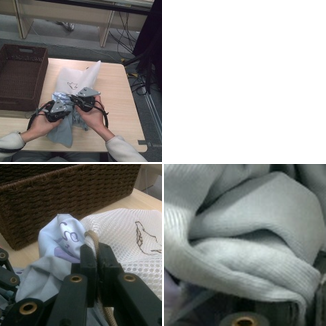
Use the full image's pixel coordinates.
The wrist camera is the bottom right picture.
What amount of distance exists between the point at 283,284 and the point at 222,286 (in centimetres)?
1.5

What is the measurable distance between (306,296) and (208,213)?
0.034 meters

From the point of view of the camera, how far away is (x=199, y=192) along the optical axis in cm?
8.4

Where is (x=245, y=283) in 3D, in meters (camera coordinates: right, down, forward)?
(0.000, 0.009, 0.077)

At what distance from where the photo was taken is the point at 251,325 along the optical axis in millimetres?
69

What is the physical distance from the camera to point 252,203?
88 millimetres

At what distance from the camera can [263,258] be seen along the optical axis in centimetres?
7.9

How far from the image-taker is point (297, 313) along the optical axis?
8.1 centimetres

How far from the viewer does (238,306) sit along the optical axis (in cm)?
8.2

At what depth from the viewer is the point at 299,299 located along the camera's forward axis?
0.259 ft

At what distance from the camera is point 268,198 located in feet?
0.298

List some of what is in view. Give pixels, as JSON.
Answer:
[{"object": "grey ribbed garment", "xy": [307, 187]}]

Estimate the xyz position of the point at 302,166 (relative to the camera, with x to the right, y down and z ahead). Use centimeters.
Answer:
(2.0, -2.8, 11.1)
